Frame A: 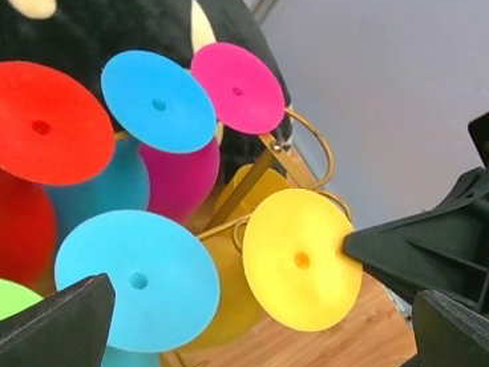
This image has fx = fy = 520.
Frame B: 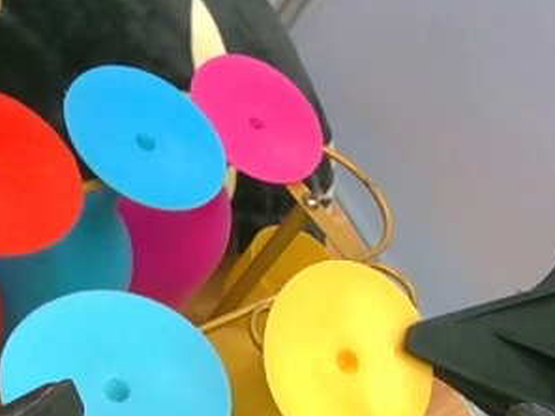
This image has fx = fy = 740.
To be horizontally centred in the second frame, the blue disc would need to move right.
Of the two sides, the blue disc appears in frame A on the left.
